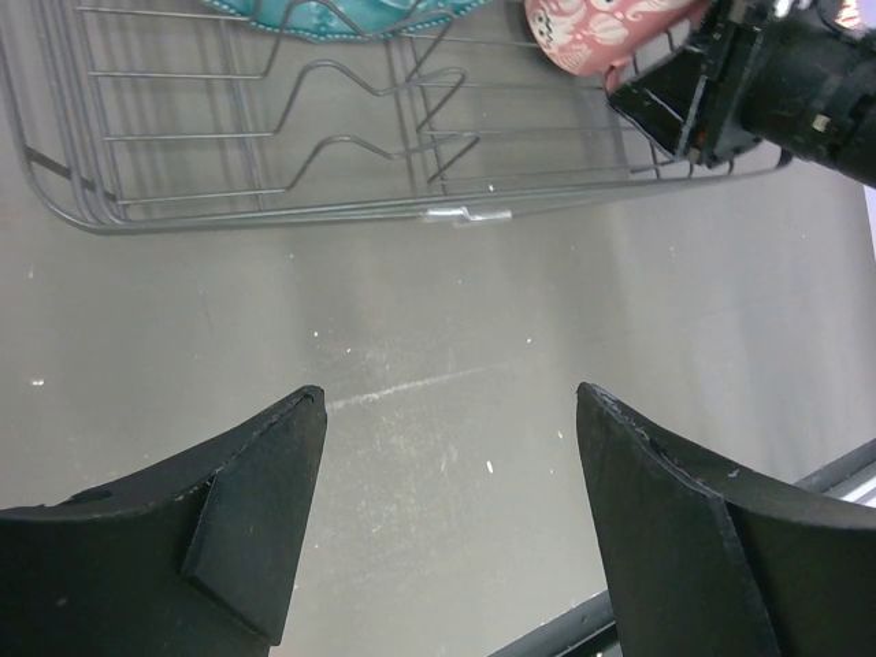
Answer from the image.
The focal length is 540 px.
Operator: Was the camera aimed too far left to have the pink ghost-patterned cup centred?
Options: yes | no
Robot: yes
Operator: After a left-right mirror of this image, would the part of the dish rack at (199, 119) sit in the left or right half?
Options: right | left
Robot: right
